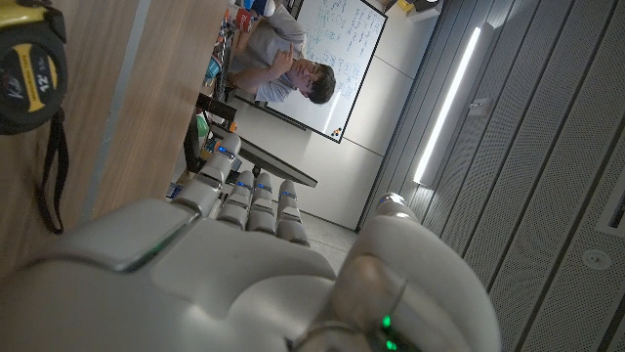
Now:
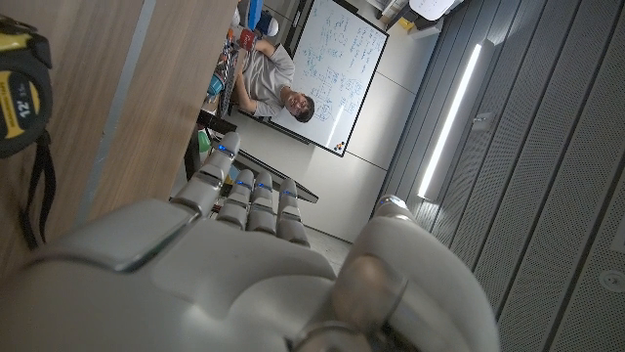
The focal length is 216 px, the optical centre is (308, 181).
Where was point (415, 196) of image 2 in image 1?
[411, 181]
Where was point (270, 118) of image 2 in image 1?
[266, 104]
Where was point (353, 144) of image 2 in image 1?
[350, 130]
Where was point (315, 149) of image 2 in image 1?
[312, 134]
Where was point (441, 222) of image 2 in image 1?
[435, 207]
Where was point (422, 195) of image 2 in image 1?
[417, 180]
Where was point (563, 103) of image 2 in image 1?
[559, 88]
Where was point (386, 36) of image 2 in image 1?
[384, 18]
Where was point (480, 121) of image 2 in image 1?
[477, 107]
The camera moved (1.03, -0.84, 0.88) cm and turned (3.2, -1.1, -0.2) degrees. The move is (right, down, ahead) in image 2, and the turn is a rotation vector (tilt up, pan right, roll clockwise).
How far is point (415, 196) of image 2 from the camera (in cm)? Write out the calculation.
Match in image 1: (411, 181)
Lens distortion: small
Corrected for the turn = (411, 181) rotated by (-3.2, 1.1, 0.2) degrees = (416, 194)
Shift in y = 194 − 196 = -2 px, too small to triangulate
Depth by eye ≈ 189.8 cm
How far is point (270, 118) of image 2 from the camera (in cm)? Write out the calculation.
Match in image 1: (266, 104)
Lens distortion: small, but non-square pixels can throw off triangulation
Depth by eye ≈ 190.4 cm
